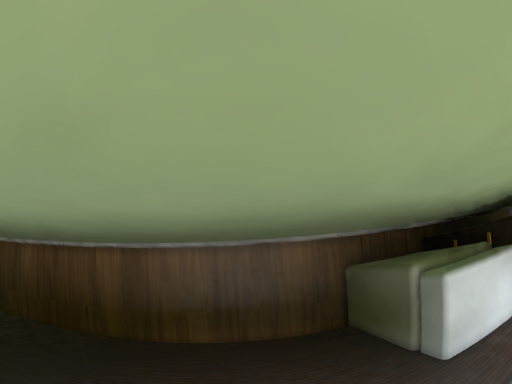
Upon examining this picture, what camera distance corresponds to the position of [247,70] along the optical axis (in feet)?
0.366

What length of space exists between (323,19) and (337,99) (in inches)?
2.41

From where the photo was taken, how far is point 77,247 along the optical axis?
97.5cm

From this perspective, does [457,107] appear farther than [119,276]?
No

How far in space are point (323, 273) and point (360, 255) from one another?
0.674 ft

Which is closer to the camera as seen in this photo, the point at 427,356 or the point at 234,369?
the point at 427,356

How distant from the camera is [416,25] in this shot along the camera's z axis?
3.04 inches

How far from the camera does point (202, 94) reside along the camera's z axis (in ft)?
0.415

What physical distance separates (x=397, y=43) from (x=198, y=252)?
1.044 meters

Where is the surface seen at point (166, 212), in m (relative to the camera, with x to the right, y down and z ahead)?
(-0.151, 0.035, 0.400)

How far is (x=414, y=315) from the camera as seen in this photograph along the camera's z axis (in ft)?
1.805

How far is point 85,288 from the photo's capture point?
92.5 centimetres

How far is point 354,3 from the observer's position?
72 mm

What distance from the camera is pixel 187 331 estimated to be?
926 mm

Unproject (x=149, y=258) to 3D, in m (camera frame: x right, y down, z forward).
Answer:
(-0.469, 0.293, 1.001)

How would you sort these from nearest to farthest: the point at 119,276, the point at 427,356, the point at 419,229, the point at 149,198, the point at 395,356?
the point at 149,198 → the point at 427,356 → the point at 395,356 → the point at 119,276 → the point at 419,229

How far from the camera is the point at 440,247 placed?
3.175 ft

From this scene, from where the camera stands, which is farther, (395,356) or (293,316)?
(293,316)

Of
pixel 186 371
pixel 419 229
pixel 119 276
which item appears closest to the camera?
pixel 186 371

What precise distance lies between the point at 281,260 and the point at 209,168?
0.891 meters

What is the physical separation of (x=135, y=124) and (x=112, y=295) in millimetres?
1103

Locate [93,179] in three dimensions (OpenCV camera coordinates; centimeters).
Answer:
(-17.5, -1.3, 22.8)

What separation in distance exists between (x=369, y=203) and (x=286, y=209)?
168 millimetres
